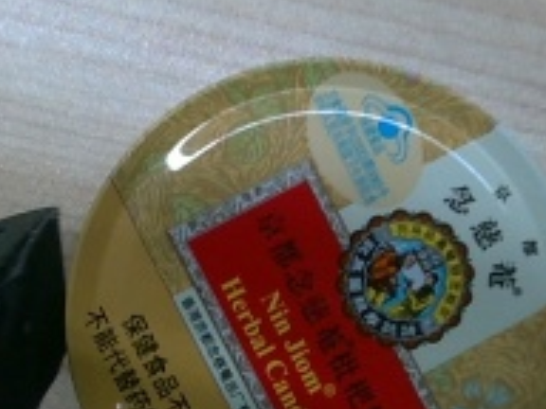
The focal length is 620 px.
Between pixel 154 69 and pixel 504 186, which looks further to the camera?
pixel 154 69

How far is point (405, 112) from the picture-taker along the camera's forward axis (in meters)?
0.083

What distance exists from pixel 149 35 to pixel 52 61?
17 mm

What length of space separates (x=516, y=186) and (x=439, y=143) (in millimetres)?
12

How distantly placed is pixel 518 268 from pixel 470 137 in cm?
1.9

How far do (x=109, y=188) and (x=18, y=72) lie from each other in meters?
0.038

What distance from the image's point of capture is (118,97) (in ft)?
0.352

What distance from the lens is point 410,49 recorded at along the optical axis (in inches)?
4.34

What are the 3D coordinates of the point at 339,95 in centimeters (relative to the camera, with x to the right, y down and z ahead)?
(0.9, -1.5, 8.3)

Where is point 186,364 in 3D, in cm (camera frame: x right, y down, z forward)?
(-1.2, 2.1, 8.2)

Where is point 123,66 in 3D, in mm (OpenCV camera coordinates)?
(-26, -24, 107)

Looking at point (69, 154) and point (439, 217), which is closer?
point (439, 217)

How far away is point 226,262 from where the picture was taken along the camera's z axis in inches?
3.22

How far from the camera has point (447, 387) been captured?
0.083 meters

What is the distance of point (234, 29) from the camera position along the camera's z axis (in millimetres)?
109

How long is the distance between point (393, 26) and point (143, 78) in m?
0.045

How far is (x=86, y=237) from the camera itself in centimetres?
8.2

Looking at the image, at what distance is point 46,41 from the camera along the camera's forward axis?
0.107 metres

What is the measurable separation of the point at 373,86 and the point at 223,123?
0.82 inches

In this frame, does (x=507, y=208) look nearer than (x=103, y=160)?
Yes

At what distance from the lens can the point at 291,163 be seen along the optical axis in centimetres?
8.2
